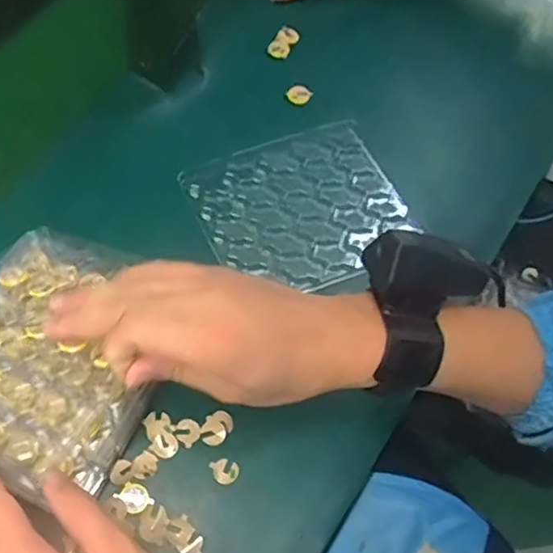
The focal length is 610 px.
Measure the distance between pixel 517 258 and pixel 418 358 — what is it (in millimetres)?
497

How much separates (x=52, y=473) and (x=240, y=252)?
241mm

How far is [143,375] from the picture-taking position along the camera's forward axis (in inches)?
13.00

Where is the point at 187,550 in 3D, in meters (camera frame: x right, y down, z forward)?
(-0.057, 0.179, 0.370)

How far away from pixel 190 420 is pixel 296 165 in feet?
0.807

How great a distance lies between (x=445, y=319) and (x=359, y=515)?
254mm

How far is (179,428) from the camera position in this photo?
0.414m

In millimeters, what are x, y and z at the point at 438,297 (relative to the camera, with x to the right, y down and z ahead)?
(92, 15, 372)

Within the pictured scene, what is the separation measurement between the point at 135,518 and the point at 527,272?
2.076 ft

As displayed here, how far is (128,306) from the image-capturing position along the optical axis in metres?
0.323

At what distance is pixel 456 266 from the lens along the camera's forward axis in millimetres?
370

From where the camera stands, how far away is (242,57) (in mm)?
614

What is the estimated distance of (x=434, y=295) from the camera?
0.371m

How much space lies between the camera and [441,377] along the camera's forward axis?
388 mm

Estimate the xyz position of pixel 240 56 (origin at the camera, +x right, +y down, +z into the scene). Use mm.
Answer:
(-39, -203, 613)

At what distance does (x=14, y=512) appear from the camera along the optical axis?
278 millimetres

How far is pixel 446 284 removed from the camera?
14.58 inches
